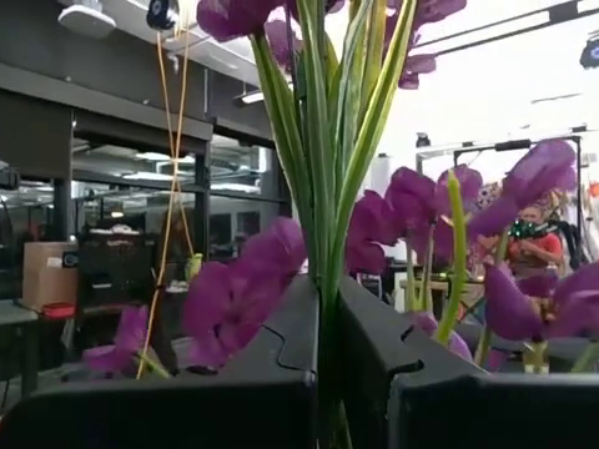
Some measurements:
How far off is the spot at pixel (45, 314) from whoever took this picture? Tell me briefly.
1.96m from the camera.
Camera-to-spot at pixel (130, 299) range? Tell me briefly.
2.25m from the camera.
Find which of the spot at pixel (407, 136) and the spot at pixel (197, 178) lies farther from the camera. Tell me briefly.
The spot at pixel (407, 136), by depth.
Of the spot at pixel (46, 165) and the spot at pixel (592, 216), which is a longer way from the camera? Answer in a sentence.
It's the spot at pixel (592, 216).
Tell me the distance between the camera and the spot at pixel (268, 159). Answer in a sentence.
The depth is 5.31m.
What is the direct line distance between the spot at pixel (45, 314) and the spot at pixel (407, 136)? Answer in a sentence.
My estimate is 4.44m.
